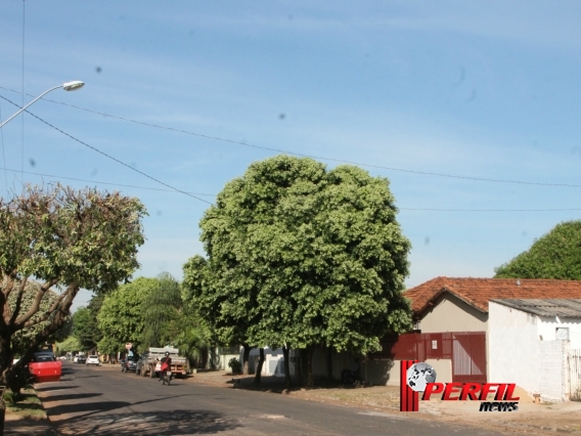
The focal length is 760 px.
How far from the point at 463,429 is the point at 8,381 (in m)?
10.5

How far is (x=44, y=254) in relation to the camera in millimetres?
13897

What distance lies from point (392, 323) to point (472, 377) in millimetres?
4390

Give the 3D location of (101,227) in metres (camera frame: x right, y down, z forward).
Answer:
(-3.65, 0.19, 14.63)

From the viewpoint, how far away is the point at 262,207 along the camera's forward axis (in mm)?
33332

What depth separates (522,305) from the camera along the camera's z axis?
27.1m

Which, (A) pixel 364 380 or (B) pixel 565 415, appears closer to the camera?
(B) pixel 565 415

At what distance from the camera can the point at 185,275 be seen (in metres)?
35.6

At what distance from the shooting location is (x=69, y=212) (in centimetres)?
1434

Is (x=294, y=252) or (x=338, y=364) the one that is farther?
(x=338, y=364)

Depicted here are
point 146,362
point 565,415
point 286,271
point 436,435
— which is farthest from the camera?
point 146,362

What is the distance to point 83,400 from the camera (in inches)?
1176

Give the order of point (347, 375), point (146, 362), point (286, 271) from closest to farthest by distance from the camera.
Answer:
point (286, 271) → point (347, 375) → point (146, 362)

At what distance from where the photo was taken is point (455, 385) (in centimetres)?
2497

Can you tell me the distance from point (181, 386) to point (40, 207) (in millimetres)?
28406

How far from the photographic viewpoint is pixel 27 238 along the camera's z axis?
45.1 feet

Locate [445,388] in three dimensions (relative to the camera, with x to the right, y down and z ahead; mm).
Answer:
(4807, 5284, 23600)

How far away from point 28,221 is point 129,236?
2.07 m

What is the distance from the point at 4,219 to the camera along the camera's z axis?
45.1 ft

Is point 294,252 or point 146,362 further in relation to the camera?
point 146,362

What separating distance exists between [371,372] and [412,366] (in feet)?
30.8

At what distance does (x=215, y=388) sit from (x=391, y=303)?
11125 millimetres

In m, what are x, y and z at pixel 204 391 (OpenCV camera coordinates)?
(-4.06, 8.15, 35.65)
